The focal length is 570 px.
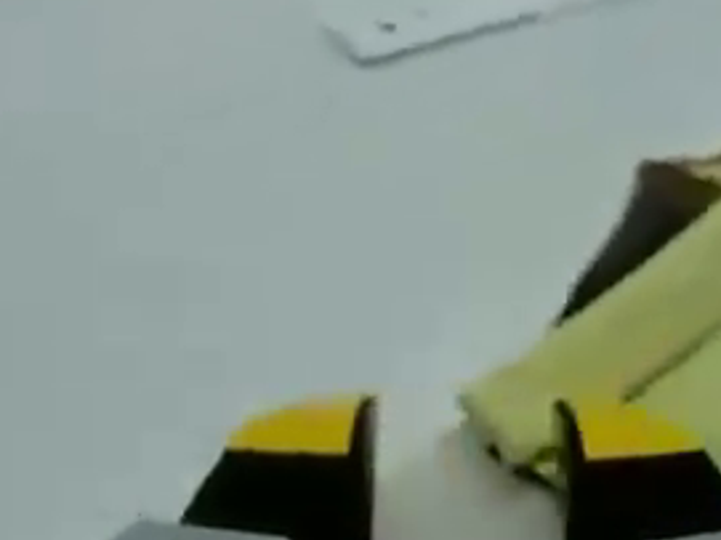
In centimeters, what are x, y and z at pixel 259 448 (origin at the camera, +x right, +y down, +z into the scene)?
(-1.9, 3.3, 9.9)

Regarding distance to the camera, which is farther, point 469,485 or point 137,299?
point 137,299

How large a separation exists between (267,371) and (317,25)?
9.12 inches

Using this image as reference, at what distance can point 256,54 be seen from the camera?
300 mm

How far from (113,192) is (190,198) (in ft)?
0.13

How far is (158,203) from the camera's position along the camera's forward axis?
22.4 cm

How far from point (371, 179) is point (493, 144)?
0.06 meters

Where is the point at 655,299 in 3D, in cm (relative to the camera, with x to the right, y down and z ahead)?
(9.0, 1.2, 15.8)

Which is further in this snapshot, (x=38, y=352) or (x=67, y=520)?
(x=38, y=352)

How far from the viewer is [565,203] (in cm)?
21.0

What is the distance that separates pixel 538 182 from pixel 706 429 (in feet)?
0.40

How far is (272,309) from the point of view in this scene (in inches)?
7.38

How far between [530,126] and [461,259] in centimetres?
8.9

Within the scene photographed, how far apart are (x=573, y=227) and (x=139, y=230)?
16.9cm

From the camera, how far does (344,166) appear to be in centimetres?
23.2

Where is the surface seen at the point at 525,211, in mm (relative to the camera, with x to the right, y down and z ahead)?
(63, -22, 209)

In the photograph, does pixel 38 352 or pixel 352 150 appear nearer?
pixel 38 352

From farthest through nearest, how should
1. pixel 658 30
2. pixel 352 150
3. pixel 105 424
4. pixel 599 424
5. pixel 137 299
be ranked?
pixel 658 30 > pixel 352 150 > pixel 137 299 > pixel 105 424 > pixel 599 424

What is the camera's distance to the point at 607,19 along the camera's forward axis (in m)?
0.32

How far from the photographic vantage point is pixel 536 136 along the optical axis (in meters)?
0.24

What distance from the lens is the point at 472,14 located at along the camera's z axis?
1.057ft

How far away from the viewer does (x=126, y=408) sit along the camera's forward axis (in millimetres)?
165

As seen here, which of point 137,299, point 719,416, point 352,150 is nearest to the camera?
point 719,416
